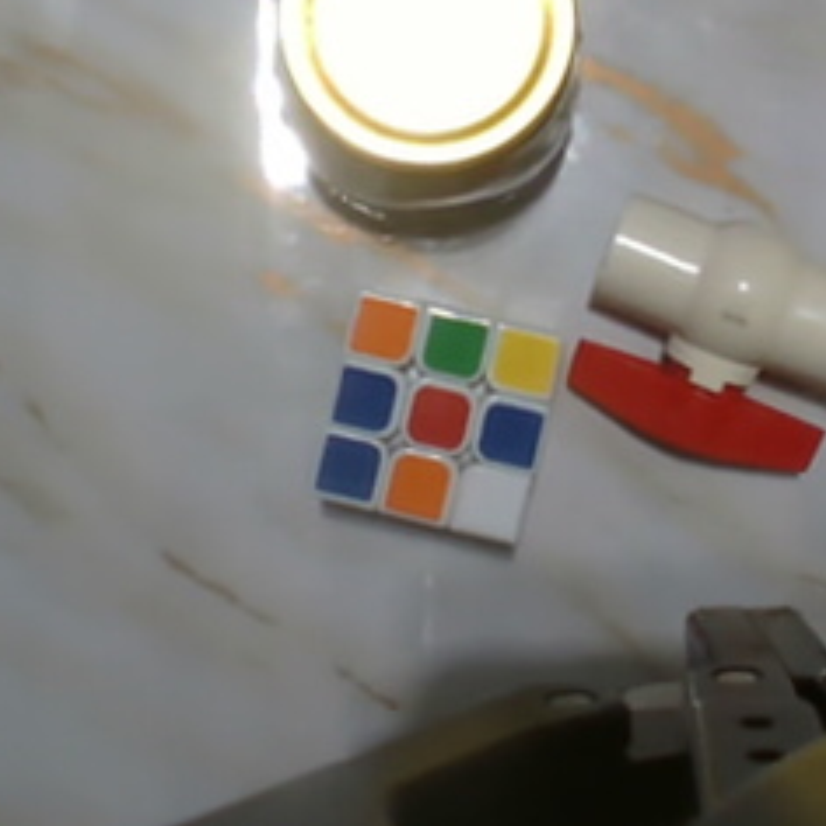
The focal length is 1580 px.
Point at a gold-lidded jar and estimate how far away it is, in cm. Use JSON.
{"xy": [428, 8], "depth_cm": 37.0}
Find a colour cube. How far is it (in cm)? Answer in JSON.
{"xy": [428, 463], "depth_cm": 40.0}
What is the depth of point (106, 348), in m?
0.452
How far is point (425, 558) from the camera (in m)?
0.453
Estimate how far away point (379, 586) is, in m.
0.453
